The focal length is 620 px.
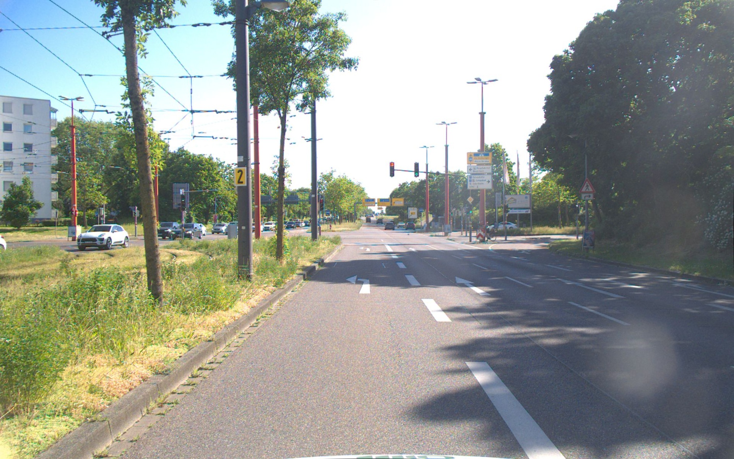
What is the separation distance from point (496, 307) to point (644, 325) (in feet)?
9.03

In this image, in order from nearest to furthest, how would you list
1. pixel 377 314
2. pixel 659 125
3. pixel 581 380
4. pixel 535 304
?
pixel 581 380 < pixel 377 314 < pixel 535 304 < pixel 659 125

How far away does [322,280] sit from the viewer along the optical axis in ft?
54.6

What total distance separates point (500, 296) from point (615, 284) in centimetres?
538

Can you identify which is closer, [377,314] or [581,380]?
[581,380]

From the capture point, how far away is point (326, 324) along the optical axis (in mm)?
9478

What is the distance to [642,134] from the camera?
98.8ft

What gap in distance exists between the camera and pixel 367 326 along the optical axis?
9.35m

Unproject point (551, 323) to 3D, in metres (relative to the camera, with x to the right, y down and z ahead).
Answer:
(2.88, 1.50, 9.93)

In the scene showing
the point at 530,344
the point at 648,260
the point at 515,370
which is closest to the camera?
the point at 515,370

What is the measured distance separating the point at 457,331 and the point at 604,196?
28.7m

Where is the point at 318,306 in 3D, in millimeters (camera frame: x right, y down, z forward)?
(-1015, 1437, 11503)

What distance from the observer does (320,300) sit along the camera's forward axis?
12.6 m

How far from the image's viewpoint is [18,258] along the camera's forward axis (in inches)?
830

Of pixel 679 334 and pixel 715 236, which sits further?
pixel 715 236

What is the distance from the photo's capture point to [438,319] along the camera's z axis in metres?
10.2

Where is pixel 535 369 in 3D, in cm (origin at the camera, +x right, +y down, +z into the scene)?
(177, 149, 674)

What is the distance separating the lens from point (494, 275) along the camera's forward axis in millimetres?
18974

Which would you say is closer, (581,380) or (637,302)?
(581,380)

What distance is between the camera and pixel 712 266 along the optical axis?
20.5 meters

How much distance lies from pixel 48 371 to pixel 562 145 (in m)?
37.3

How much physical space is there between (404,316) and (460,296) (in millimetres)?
3437

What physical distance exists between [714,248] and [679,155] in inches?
255
